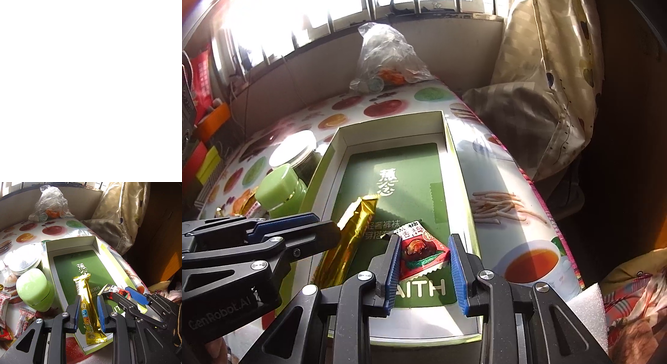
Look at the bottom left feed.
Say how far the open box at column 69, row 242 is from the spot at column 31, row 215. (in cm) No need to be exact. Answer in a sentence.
A string stretched from the open box at column 69, row 242 to the spot at column 31, row 215 would measure 32 centimeters.
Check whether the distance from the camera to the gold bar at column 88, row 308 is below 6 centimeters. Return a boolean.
false
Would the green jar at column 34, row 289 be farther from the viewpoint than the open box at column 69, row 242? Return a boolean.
false
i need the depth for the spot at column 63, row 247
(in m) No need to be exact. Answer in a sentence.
The camera is separated from the spot at column 63, row 247 by 0.22 meters.
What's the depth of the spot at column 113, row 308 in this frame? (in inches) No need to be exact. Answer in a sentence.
From the viewpoint of this photo, the spot at column 113, row 308 is 6 inches away.
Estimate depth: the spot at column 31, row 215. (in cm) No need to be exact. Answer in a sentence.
In this image, the depth of the spot at column 31, row 215 is roughly 28 centimeters.
